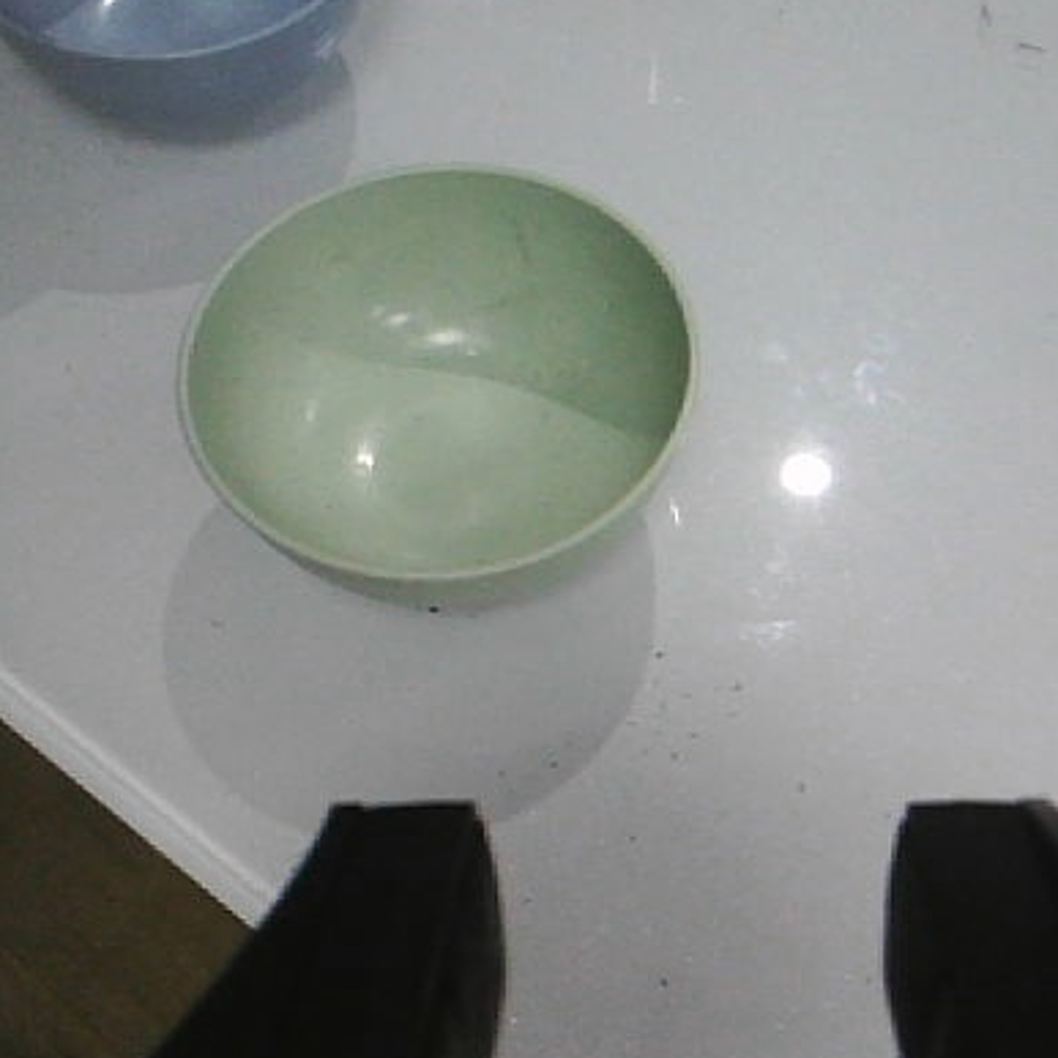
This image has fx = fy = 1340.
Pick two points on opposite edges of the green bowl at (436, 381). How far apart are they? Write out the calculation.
True span ≈ 12.9 cm
Edges: (181, 377), (693, 377)
Apparent span = 693 - 181 = 512 px
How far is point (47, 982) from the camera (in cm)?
103.0
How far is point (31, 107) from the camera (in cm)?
46.9
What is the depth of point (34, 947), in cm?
104.2
